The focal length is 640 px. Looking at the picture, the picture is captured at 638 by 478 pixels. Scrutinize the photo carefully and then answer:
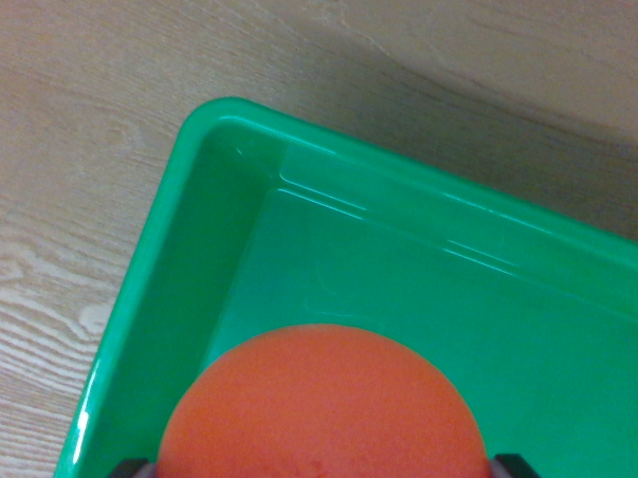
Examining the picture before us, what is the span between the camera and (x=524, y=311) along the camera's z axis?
1.397 feet

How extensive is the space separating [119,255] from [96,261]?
0.016 m

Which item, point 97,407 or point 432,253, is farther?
point 432,253

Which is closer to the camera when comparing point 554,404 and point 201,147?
point 201,147

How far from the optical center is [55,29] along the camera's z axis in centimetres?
43.7

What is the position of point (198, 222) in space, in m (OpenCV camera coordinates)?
(-0.063, -0.009, 0.340)

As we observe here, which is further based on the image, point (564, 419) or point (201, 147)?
point (564, 419)

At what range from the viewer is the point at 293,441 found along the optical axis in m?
0.120

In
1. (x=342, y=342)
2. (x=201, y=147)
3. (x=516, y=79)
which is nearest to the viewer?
(x=342, y=342)

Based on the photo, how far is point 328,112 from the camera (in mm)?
429

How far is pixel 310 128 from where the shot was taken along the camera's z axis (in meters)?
0.301

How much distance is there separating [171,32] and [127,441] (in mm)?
260

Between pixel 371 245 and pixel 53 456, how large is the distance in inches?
10.56

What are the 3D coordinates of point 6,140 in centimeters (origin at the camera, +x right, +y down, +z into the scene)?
(-21.1, -6.7, 44.4)

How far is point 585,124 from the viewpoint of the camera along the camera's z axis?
42.1 cm

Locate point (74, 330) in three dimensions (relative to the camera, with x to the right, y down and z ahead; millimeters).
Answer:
(-169, 63, 452)

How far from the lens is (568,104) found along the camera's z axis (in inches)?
16.55

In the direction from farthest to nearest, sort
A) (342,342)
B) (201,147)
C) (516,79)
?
1. (516,79)
2. (201,147)
3. (342,342)

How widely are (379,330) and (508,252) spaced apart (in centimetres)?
9.9

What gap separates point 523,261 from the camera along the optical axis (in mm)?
405

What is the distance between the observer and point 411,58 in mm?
424

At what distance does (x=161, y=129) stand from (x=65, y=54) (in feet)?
0.263

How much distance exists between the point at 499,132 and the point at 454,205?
5.21 inches
